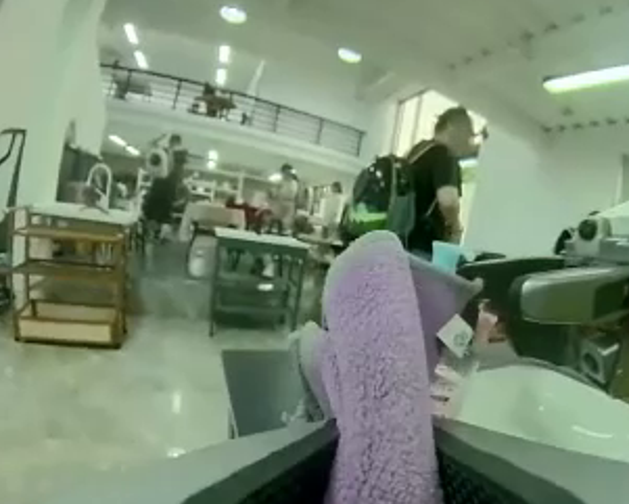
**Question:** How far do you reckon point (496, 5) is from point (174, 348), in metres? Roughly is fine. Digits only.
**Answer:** 3.5

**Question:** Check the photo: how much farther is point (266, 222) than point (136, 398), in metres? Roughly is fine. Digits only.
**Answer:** 1.7

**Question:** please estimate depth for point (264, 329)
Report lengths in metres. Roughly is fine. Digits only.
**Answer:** 2.7

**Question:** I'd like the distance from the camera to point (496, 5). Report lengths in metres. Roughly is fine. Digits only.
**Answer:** 1.9

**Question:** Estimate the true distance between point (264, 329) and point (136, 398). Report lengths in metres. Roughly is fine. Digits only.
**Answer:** 1.3

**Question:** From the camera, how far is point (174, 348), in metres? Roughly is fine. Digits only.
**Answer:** 2.0

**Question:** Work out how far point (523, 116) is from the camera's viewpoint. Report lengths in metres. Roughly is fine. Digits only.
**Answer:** 3.5

